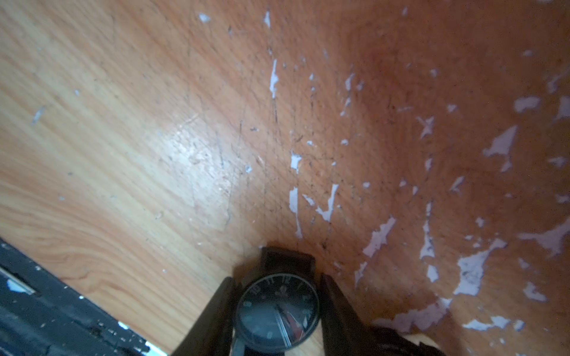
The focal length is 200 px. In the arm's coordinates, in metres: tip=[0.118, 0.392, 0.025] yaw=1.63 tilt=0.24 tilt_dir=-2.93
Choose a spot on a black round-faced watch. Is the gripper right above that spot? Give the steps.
Black round-faced watch: at (264, 310)
Where the gripper would land: (280, 287)
Gap right in the picture ≈ -0.006 m
Gap up in the picture ≈ 0.000 m
Picture right, in the arm's axes = (cos(yaw), sin(yaw)) = (cos(1.63), sin(1.63)) = (-0.059, 0.998)
Picture up, in the arm's axes = (-sin(yaw), cos(yaw)) = (-0.998, -0.059)
Move = gap right × picture right + gap up × picture up = -0.006 × (-0.059, 0.998) + 0.000 × (-0.998, -0.059) = (0.000, -0.006) m
New position = tip + move = (0.118, 0.392) + (0.000, -0.006) = (0.118, 0.386) m
Length of the move = √(0.000² + (-0.006)²) = 0.006 m
Lined up (within 0.02 m)? 0.006 < 0.02, so yes
